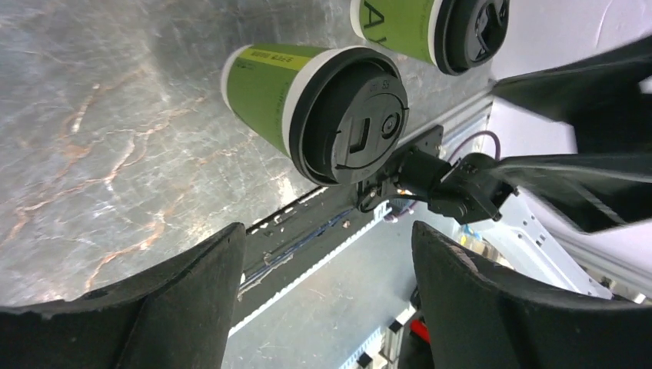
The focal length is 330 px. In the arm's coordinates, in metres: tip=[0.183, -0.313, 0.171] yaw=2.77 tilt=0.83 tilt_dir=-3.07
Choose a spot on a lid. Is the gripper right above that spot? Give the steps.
Lid: at (347, 130)
Where the gripper would land: (174, 129)
Offset right in the image ≈ 0.048 m
Offset up in the image ≈ 0.023 m
Image right, in the arm's axes = (cos(yaw), sin(yaw)) = (cos(2.77), sin(2.77)) = (-0.932, 0.363)
Image up, in the arm's axes = (-sin(yaw), cos(yaw)) = (-0.363, -0.932)
Move = offset right · image right + offset up · image up = 0.048 · (-0.932, 0.363) + 0.023 · (-0.363, -0.932) = (-0.053, -0.004) m
Goal = tip + move = (0.183, -0.313) + (-0.053, -0.004) = (0.130, -0.317) m
Length of the move = √((-0.053)² + (-0.004)²) = 0.053 m
Lined up (within 0.02 m)? 0.053 ≥ 0.02, so no
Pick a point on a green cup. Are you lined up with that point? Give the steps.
Green cup: at (317, 98)
Where the gripper would land: (174, 129)
Offset right in the image ≈ 0.040 m
Offset up in the image ≈ 0.040 m
Image right, in the arm's axes = (cos(yaw), sin(yaw)) = (cos(2.77), sin(2.77)) = (-0.932, 0.363)
Image up, in the arm's axes = (-sin(yaw), cos(yaw)) = (-0.363, -0.932)
Move = offset right · image right + offset up · image up = 0.040 · (-0.932, 0.363) + 0.040 · (-0.363, -0.932) = (-0.052, -0.023) m
Goal = tip + move = (0.183, -0.313) + (-0.052, -0.023) = (0.131, -0.336) m
Length of the move = √((-0.052)² + (-0.023)²) = 0.057 m
Lined up (within 0.02 m)? 0.057 ≥ 0.02, so no
